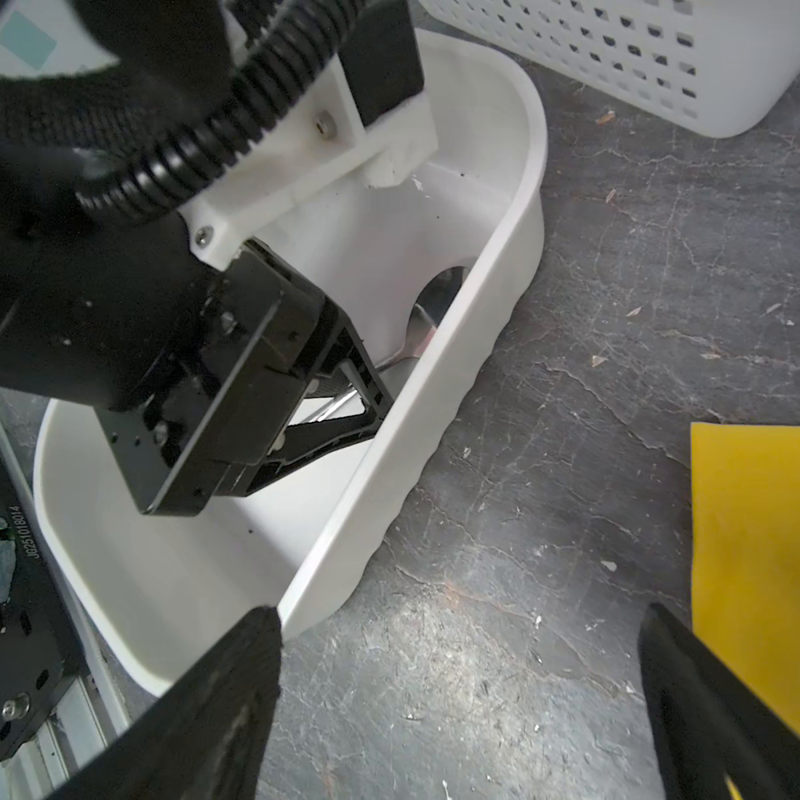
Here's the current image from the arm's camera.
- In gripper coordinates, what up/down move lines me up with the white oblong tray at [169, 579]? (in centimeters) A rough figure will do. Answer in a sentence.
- The up/down move of the end effector in its own frame that lines it up with the white oblong tray at [169, 579] is 7 centimeters down.
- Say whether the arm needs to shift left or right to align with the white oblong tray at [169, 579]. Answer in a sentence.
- Measured against the claw, the white oblong tray at [169, 579] lies left.
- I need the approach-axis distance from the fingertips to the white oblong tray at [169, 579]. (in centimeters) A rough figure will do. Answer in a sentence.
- In the pointing direction, the distance still to close between the jaws and the white oblong tray at [169, 579] is 8 centimeters.
